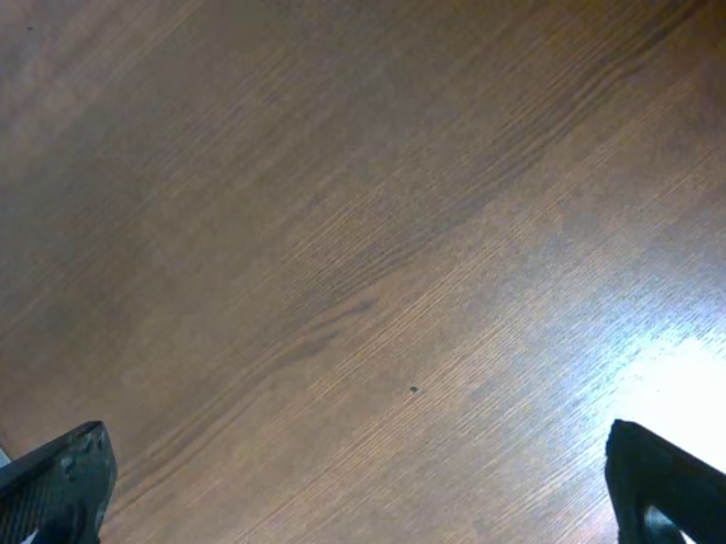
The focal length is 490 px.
(1) So how far away from us is the point at x=596, y=100 in this picture?
Solution: 37.0 centimeters
(2) Checking: how far is the point at x=626, y=361 from my camera right now?
Solution: 35.9 centimeters
(3) Say the depth of the point at x=247, y=289.
Solution: 37.9 centimeters
(4) distance the point at x=247, y=289 and the point at x=713, y=141
Solution: 36.4 centimeters
(5) Quick one: depth of the point at x=598, y=437?
Solution: 35.8 centimeters
(6) How far apart, point to point, are the point at x=723, y=222 and the point at x=598, y=437?
Solution: 18.1 centimeters
(7) How far does the point at x=460, y=401 lie from the point of view of this shot?
Solution: 36.5 centimeters
